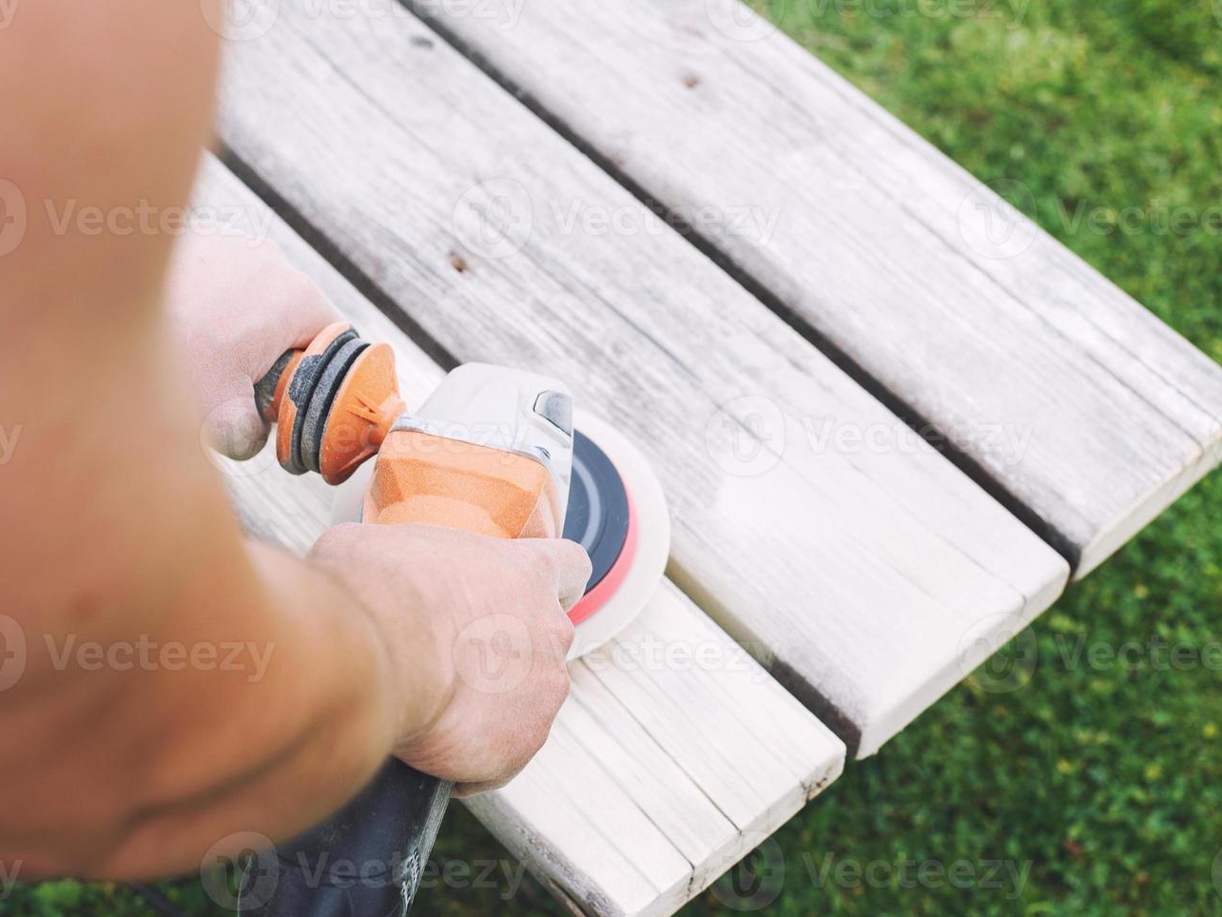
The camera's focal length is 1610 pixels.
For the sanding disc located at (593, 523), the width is 14.5 cm.
